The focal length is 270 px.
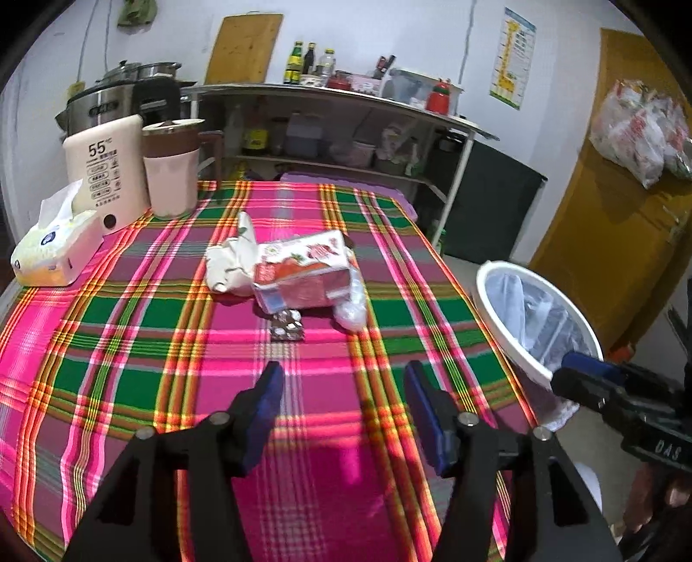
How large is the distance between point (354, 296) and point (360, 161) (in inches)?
42.08

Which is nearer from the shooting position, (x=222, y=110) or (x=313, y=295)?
(x=313, y=295)

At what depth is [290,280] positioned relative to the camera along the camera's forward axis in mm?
187

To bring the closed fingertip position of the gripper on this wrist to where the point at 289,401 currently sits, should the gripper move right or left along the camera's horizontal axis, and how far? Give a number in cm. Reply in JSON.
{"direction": "left", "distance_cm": 3.4}

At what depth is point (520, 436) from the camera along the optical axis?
0.212 feet

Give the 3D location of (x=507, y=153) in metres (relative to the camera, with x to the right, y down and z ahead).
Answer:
(0.968, -0.842, 1.172)

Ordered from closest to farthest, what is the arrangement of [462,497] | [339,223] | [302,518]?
[462,497], [302,518], [339,223]

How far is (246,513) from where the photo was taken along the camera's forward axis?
0.102m

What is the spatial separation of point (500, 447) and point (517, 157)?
1.741m

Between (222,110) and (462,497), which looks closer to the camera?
(462,497)

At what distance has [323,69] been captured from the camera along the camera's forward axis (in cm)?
80.9

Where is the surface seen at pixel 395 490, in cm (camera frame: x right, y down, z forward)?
(3.2, 11.6, 12.7)

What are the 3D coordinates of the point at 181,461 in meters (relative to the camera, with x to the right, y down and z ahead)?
(-0.051, 0.052, 0.062)

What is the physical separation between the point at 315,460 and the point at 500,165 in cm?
148.8

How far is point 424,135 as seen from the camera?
1107 mm

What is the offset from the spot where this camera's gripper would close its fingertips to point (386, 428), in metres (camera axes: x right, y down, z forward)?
(0.030, 0.052, 0.030)

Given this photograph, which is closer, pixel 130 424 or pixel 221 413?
pixel 221 413

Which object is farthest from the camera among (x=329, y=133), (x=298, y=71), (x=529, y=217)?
(x=529, y=217)

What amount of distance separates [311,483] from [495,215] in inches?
60.56

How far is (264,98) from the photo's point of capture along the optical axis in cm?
87.4

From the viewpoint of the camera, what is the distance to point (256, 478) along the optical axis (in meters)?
0.120

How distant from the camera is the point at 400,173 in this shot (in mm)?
1136

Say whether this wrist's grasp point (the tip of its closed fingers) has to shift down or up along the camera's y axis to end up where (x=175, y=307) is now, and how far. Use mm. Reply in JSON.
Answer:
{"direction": "up", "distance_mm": 26}

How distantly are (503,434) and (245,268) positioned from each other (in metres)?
0.198

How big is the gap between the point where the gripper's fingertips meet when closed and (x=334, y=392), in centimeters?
5.5

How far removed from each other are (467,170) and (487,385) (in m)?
1.284

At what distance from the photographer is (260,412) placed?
3.28 inches
